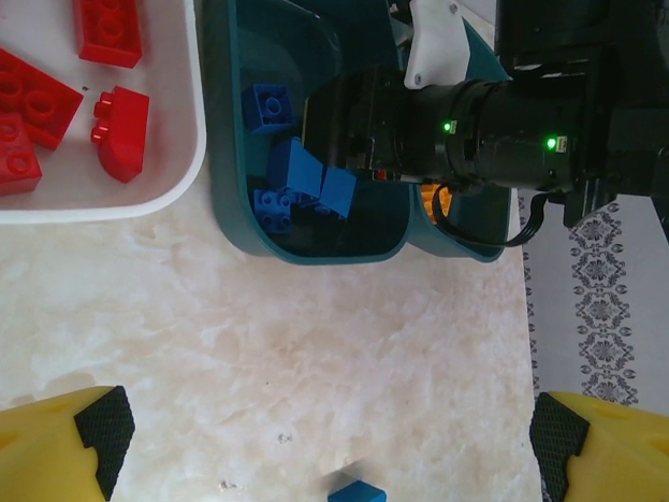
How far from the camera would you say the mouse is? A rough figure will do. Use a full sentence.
I don't see any mouse in this image.
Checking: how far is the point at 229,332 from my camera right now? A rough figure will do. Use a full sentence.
From the lens, the point at 229,332 is about 307mm away.
